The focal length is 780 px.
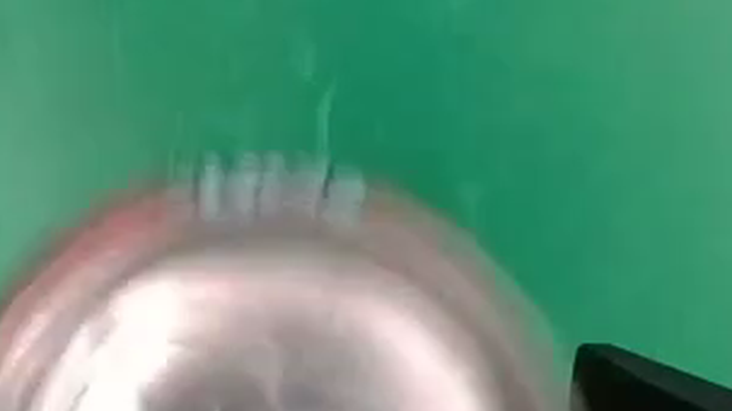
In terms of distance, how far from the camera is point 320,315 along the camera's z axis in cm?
8.7

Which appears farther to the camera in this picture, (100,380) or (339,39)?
(339,39)

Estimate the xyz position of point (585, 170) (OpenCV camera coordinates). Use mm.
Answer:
(57, -9, 224)

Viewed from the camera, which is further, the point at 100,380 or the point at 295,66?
the point at 295,66

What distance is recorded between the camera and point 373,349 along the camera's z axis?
0.088 meters

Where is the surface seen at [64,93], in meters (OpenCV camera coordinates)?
(-0.077, -0.029, 0.191)

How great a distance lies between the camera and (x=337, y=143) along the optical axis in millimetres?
207

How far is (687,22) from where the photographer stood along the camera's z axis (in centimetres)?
24.0

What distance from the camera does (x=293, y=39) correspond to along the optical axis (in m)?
0.209

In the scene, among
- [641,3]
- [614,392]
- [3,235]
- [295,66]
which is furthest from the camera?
[641,3]

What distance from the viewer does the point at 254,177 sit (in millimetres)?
200

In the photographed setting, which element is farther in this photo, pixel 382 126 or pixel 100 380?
pixel 382 126

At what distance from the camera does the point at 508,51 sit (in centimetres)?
22.4

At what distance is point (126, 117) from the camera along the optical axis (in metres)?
0.194

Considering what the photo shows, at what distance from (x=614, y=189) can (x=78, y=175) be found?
0.465 ft

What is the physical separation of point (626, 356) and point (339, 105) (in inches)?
4.61

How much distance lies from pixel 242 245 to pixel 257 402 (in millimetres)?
17

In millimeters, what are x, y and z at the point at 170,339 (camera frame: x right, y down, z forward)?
(-21, 15, 83)

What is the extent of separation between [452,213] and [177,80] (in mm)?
80

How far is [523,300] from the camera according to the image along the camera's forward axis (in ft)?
0.701

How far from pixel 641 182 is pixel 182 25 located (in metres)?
0.130

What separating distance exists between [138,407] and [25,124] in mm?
130

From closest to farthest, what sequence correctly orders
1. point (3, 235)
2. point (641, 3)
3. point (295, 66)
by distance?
point (3, 235), point (295, 66), point (641, 3)
